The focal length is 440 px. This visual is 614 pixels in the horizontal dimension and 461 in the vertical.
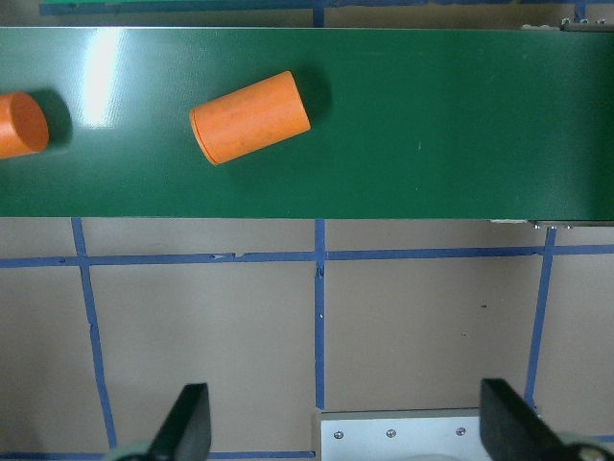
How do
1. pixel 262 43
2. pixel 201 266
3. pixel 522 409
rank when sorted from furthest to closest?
pixel 201 266 → pixel 262 43 → pixel 522 409

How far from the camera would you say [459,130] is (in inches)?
14.06

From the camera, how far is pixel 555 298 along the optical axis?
0.47 metres

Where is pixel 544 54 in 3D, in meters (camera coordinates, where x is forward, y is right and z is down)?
(0.343, 0.180, -0.135)

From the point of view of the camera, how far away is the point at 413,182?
36.6 cm

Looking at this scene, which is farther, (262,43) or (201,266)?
(201,266)

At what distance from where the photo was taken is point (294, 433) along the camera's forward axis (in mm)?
520

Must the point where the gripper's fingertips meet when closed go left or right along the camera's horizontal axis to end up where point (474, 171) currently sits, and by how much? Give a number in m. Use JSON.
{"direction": "right", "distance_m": 0.122}

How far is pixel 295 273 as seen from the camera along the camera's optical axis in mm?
464

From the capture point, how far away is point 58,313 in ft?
1.55

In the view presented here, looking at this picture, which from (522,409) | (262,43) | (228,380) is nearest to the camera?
(522,409)

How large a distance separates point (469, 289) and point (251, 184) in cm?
26.2

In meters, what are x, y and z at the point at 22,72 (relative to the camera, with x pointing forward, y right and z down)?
(0.346, -0.228, -0.122)

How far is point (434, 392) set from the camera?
0.51 meters

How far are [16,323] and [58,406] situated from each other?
110 mm

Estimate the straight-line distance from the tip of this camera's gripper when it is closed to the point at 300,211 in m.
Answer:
0.22

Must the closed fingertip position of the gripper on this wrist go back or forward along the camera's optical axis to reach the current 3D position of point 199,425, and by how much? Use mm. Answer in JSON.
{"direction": "back", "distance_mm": 28}

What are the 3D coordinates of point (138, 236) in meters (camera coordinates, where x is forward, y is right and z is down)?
(0.452, -0.177, 0.009)

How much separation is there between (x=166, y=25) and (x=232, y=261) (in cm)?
23.1

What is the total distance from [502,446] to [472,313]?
370 millimetres

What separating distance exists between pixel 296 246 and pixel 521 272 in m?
0.24

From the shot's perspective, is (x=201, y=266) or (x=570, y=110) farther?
(x=201, y=266)

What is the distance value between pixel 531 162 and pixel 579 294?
19.7cm

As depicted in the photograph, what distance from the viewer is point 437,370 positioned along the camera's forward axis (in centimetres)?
49.8

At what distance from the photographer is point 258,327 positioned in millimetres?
481

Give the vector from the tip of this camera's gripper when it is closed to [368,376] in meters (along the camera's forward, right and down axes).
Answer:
(0.340, 0.052, 0.108)
